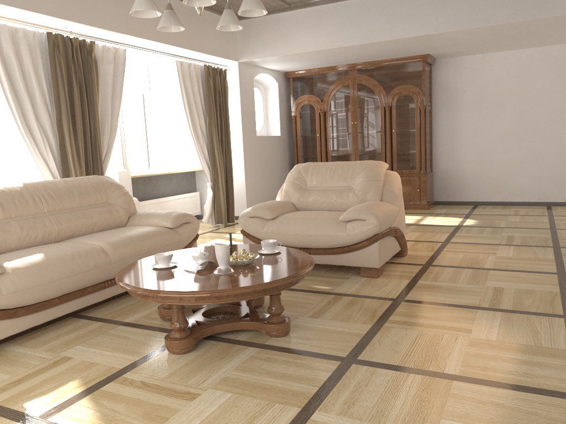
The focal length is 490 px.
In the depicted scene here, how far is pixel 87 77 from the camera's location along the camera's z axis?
4.81m

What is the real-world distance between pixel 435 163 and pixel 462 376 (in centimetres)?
612

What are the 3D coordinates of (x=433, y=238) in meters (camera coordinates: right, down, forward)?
(1.63, 0.29, 5.29)

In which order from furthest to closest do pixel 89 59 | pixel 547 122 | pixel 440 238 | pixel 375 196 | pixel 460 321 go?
pixel 547 122
pixel 440 238
pixel 89 59
pixel 375 196
pixel 460 321

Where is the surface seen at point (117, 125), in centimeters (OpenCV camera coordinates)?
(-177, -93, 524)

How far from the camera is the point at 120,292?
138 inches

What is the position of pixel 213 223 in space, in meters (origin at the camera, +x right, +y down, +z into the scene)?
(-0.98, 0.16, 6.85)

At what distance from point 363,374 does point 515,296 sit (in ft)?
5.07

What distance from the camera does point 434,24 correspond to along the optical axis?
5.76 metres

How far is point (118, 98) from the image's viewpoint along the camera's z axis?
5.23m

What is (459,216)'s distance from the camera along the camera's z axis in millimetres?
6684

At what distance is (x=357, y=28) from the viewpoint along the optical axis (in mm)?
6176

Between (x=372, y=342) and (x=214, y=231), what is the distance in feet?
13.5

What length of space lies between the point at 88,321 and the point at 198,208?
4397 mm

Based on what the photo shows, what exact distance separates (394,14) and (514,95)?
254 cm

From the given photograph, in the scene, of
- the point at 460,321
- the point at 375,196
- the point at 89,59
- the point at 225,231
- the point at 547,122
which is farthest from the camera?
the point at 547,122

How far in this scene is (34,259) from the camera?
9.71 ft

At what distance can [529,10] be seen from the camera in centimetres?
531

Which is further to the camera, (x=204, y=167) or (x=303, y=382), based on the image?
(x=204, y=167)

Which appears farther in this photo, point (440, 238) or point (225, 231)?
point (225, 231)

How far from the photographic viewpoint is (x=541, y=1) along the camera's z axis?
5.25 metres

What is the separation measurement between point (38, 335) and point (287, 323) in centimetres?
154

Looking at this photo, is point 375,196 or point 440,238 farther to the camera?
point 440,238
